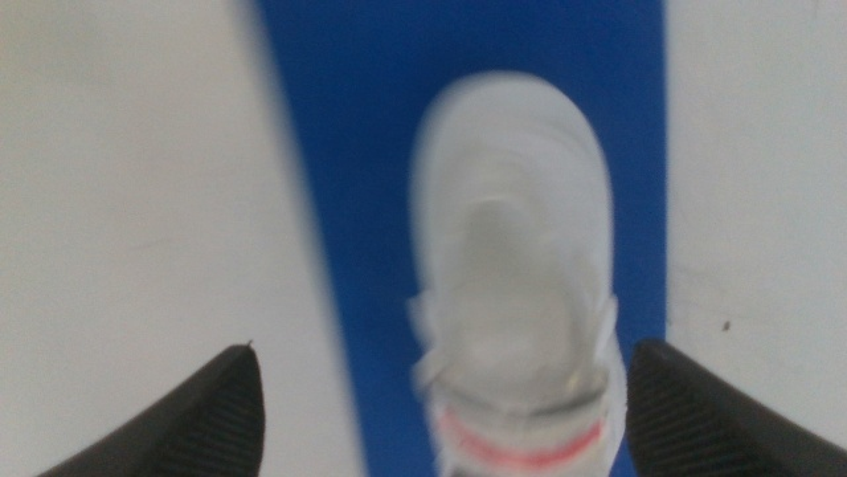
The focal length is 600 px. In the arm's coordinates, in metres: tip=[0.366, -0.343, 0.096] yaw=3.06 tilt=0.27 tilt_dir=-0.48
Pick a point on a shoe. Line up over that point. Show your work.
Shoe: at (514, 330)
Where the gripper would land: (497, 263)
Offset right in the image ≈ 0.005 m
Offset up in the image ≈ -0.024 m
Image right, in the arm's axes = (cos(yaw), sin(yaw)) = (cos(3.06), sin(3.06)) = (-0.997, 0.082)
Image up, in the arm's axes = (-sin(yaw), cos(yaw)) = (-0.082, -0.997)
Move = offset right × image right + offset up × image up = 0.005 × (-0.997, 0.082) + (-0.024) × (-0.082, -0.997) = (-0.003, 0.024) m
Goal = tip + move = (0.366, -0.343) + (-0.003, 0.024) = (0.363, -0.319) m
Distance to move = √((-0.003)² + 0.024²) = 0.024 m
Lined up to begin with (within 0.02 m)? 0.024 ≥ 0.02, so no
